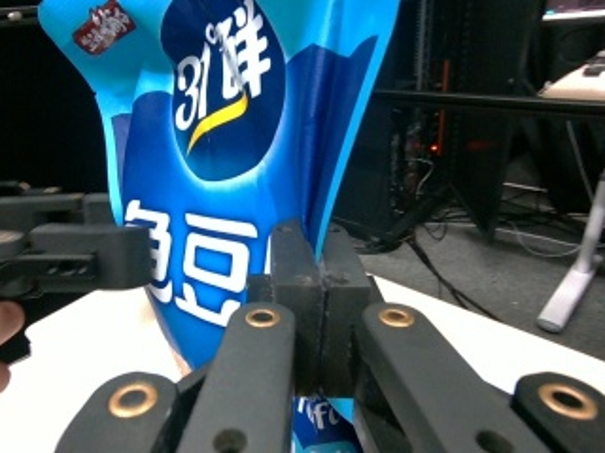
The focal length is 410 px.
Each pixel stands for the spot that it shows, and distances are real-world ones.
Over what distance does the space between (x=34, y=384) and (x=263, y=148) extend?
1.481ft

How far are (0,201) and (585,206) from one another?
2.062m

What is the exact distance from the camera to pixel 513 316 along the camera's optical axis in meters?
1.424

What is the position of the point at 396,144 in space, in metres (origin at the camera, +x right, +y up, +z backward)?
(0.369, 0.329, -1.673)

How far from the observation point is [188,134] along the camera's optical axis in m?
0.154

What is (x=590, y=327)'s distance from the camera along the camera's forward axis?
135.7 centimetres

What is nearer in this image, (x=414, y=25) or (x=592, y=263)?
(x=592, y=263)

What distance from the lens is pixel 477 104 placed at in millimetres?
1016

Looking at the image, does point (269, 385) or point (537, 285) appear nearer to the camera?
point (269, 385)

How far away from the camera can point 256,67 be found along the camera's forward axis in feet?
0.388

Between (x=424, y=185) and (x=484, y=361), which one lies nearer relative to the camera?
(x=484, y=361)

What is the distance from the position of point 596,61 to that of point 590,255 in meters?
0.648

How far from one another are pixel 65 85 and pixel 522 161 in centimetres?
192.0

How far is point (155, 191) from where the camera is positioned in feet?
0.544

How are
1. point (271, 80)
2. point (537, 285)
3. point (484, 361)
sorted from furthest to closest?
1. point (537, 285)
2. point (484, 361)
3. point (271, 80)

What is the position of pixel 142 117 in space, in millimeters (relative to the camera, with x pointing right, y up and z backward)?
(-68, 46, -170)

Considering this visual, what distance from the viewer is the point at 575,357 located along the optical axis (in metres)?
0.446

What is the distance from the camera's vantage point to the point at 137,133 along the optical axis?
6.76 inches

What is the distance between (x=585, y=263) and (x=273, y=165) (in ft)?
5.698

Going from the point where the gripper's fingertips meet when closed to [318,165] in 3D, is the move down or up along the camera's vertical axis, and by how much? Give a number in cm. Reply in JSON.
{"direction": "up", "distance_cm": 2.2}

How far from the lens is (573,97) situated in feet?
3.261

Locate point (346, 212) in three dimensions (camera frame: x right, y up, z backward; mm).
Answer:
(187, 61, -1800)

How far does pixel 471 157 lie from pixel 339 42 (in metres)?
1.834

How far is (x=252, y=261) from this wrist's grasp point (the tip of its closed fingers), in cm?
2.5

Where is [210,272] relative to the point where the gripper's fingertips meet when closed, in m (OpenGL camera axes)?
(-0.034, -0.011, -0.037)

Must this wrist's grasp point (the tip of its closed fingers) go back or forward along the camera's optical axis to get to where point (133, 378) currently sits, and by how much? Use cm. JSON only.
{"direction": "back", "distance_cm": 5.6}

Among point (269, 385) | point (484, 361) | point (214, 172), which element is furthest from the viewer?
point (484, 361)
